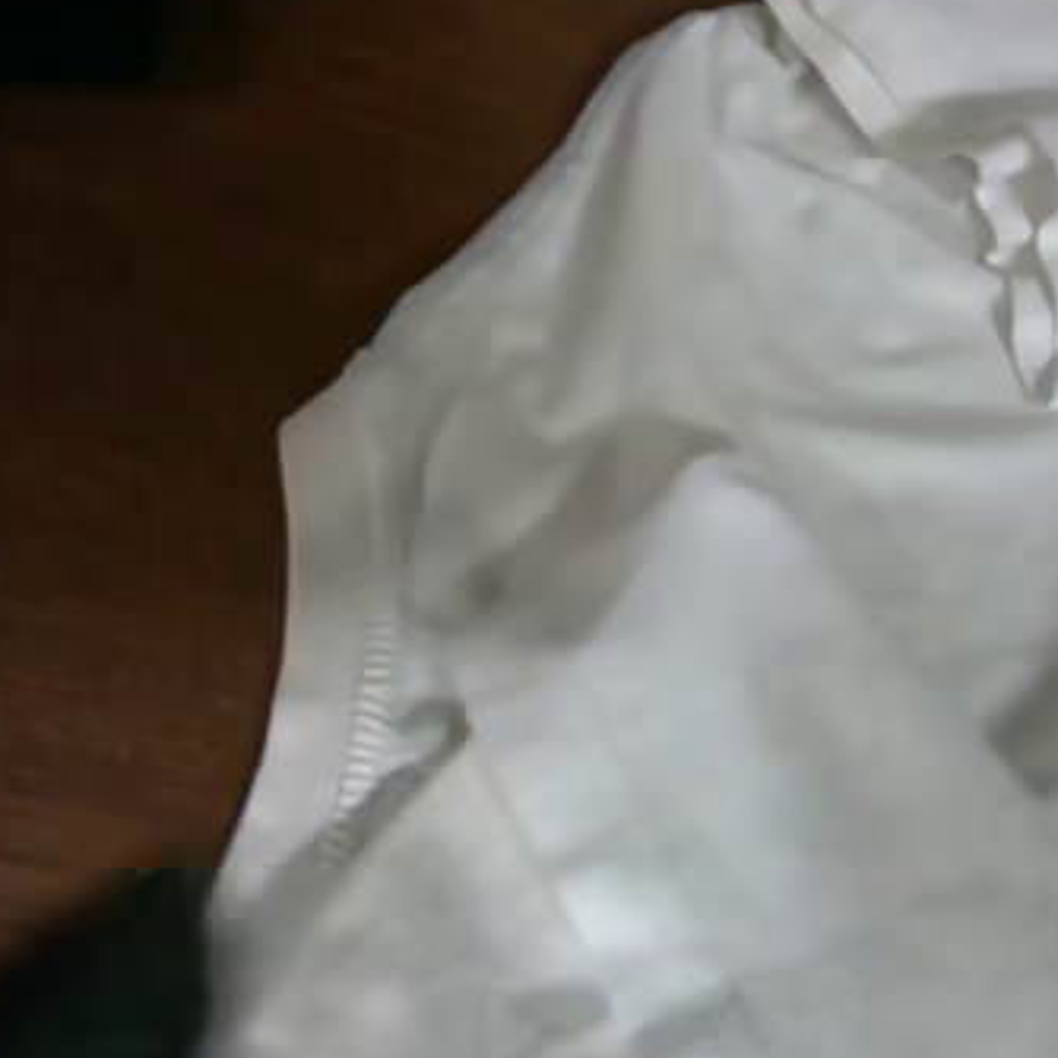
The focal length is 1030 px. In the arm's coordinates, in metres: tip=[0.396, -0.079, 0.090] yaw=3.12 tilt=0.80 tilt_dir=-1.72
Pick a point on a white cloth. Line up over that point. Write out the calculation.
White cloth: pixel (926, 590)
Spot straight below the gripper: (594, 889)
Gap right in the picture: about 0.069 m
Gap up in the picture: about 0.060 m
Picture right, in the arm's axes = (cos(yaw), sin(yaw)) = (cos(3.12), sin(3.12)) = (-1.000, 0.022)
Picture up, in the arm's axes = (-sin(yaw), cos(yaw)) = (-0.022, -1.000)
Move = gap right * picture right + gap up * picture up = 0.069 * (-1.000, 0.022) + 0.060 * (-0.022, -1.000) = (-0.070, -0.058) m
Target = tip + move = (0.396, -0.079) + (-0.070, -0.058) = (0.326, -0.137) m
Distance to move = sqrt((-0.070)^2 + (-0.058)^2) = 0.091 m
Lined up to begin with (within 0.02 m)? 0.091 >= 0.02, so no
